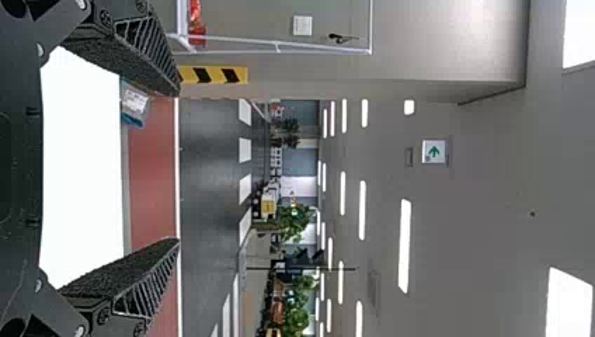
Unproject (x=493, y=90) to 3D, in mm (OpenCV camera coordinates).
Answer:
(1457, -571, 2244)

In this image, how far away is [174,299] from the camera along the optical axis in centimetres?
292.4

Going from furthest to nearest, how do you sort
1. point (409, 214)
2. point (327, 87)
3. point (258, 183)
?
point (258, 183) > point (409, 214) > point (327, 87)

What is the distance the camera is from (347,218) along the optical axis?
8083 mm

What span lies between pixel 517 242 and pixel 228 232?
4362 mm

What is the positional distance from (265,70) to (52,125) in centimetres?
175.5

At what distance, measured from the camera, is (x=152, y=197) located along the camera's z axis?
2.424m

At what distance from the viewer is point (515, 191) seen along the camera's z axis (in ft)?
7.036

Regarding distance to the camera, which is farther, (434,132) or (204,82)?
(434,132)

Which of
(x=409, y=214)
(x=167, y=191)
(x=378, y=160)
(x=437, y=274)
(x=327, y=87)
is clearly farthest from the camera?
(x=378, y=160)

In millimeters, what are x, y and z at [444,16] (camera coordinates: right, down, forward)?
(977, -1008, 2009)

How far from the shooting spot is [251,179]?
8.657m

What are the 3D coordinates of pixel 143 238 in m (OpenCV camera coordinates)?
(-1.163, 0.536, 2.286)

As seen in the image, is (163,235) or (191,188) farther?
(191,188)

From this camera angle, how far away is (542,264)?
1.908 meters

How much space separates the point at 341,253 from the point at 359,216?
8.366 ft

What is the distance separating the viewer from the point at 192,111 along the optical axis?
3443mm

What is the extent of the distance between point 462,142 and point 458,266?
1170 mm

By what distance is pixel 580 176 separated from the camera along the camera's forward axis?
1.669 meters

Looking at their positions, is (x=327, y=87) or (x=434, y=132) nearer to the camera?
(x=327, y=87)

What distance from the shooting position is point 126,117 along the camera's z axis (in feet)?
6.253

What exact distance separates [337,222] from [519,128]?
761.3 centimetres

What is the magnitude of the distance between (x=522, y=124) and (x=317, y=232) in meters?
10.626
